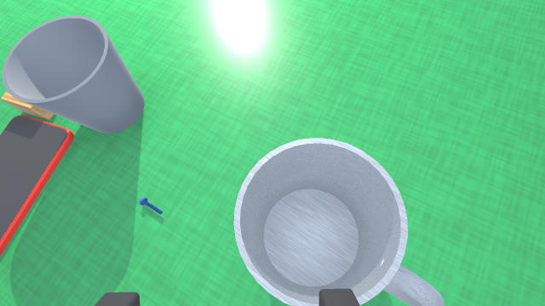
On the wrist camera, does the arm need to shift up or down to be pointed dead at the cup seen at (x=66, y=65)? Answer: I'd say up.
On the wrist camera, does the arm need to shift up or down to be pointed dead at the spot at (x=378, y=108)? Answer: I'd say up.
On the wrist camera, does the arm need to shift up or down to be pointed dead at the spot at (x=372, y=6)? Answer: I'd say up.
The cup seen at (x=66, y=65) — how far ahead of the fingertips along the approach axis in centimeters? Answer: It's 18.8 centimetres.
Approach-axis distance from fingertips to the bolt, please. I need it in centimeters. Answer: I'd say 15.3 centimetres.
Sighting down the gripper, is the mug seen at (x=325, y=226) within 3 centimetres of that line? Answer: No
Tell me how far into the scene the mug seen at (x=325, y=226) sits, measured from the camera. I need it in centimeters. Answer: The camera is 22.0 centimetres from the mug seen at (x=325, y=226).
